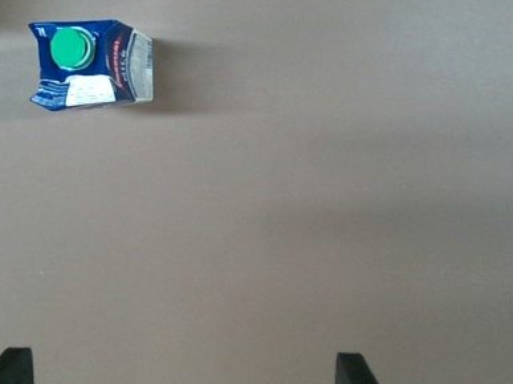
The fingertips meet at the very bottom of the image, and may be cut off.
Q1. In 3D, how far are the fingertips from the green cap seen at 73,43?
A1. 303 mm.

